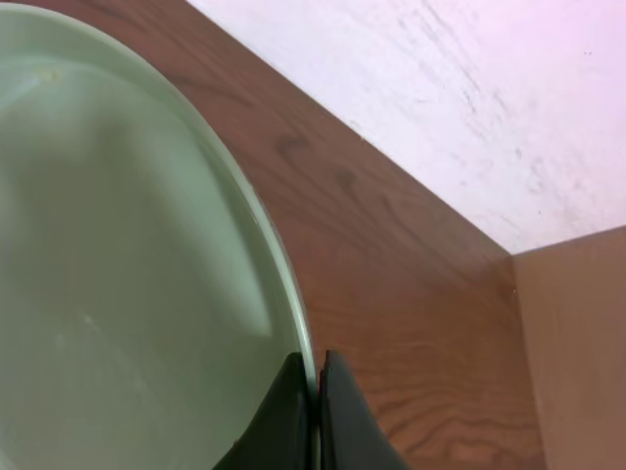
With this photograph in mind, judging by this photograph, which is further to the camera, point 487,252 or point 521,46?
point 487,252

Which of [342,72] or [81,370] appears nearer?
[81,370]

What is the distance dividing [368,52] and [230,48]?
13.8 centimetres

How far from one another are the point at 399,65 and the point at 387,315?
0.265 meters

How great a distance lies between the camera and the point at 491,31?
397 mm

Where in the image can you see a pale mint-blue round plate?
(93, 263)

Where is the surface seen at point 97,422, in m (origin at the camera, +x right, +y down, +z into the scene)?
(-0.060, 0.052, 0.116)

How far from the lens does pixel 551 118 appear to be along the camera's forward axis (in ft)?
1.626

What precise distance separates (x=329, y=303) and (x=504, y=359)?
0.393 m

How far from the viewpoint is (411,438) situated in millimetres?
432

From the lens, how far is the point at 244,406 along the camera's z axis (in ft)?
0.355

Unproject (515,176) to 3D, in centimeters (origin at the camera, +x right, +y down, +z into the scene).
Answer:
(28.6, -8.2, 59.7)

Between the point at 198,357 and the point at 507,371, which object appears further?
the point at 507,371

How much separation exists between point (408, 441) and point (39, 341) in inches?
15.63

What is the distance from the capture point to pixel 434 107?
0.486 m

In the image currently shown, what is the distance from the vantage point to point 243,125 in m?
0.398

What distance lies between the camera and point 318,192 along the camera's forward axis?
450 mm

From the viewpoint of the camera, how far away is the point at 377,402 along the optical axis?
41.2 cm
